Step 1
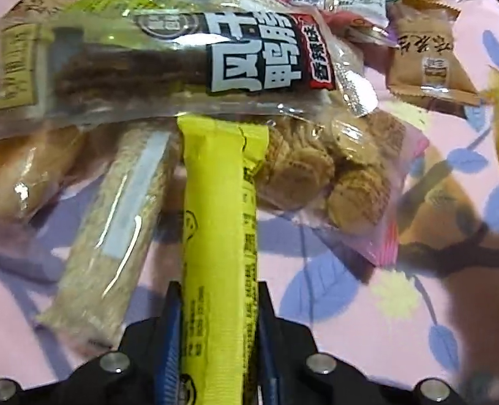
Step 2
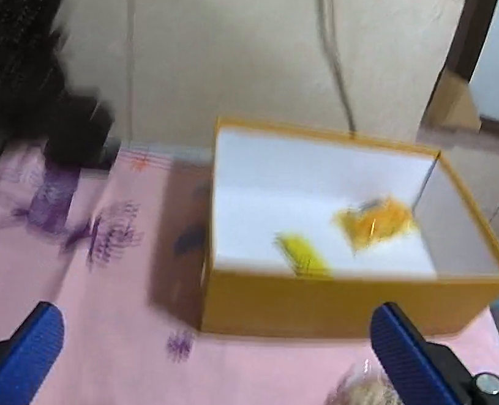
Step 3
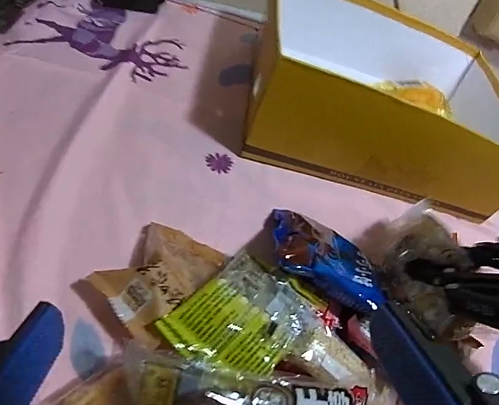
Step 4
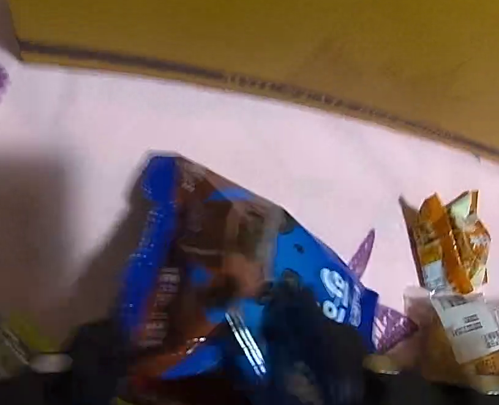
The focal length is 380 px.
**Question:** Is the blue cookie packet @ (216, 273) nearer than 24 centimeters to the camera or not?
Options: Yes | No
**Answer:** Yes

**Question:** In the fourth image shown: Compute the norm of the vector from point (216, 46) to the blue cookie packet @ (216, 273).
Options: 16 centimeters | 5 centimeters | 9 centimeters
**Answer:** 9 centimeters

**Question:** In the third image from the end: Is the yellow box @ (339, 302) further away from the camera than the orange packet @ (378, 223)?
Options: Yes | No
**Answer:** No

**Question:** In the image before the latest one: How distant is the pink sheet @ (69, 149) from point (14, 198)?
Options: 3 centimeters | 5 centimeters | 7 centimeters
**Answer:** 7 centimeters

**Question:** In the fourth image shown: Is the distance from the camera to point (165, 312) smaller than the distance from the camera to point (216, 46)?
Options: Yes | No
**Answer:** Yes

